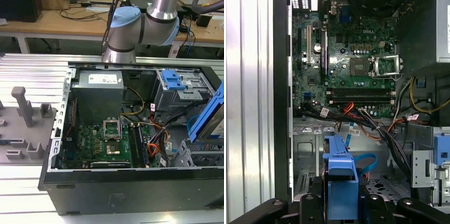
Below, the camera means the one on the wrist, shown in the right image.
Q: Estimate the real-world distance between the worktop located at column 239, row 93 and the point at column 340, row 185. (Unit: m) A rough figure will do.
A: 0.39 meters
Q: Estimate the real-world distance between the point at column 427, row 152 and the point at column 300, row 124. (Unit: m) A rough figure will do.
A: 0.27 meters
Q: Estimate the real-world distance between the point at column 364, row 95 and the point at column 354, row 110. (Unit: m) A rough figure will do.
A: 0.05 meters
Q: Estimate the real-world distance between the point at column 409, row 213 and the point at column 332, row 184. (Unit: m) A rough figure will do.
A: 0.05 meters
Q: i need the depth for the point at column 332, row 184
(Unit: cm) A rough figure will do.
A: 13 centimeters
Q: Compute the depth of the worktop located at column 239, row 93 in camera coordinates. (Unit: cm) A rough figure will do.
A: 43 centimeters
